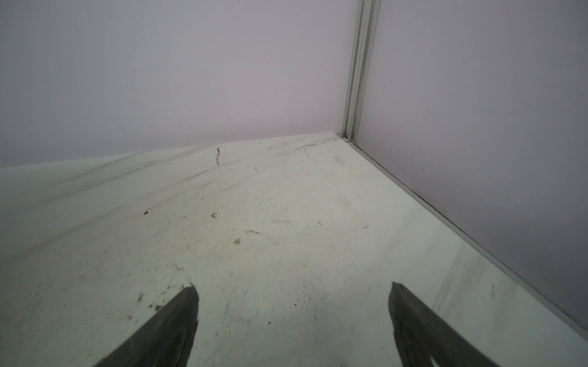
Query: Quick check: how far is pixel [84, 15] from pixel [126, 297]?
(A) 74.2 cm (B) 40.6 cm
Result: B
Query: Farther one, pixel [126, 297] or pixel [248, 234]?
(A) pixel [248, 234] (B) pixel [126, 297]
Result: A
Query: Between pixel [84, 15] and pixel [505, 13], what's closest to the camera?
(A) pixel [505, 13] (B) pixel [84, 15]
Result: A
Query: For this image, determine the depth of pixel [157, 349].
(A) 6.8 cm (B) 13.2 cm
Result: A
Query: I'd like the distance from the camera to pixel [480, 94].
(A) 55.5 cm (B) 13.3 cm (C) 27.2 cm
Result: C
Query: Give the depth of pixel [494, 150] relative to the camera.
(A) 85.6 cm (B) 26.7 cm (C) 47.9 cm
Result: B
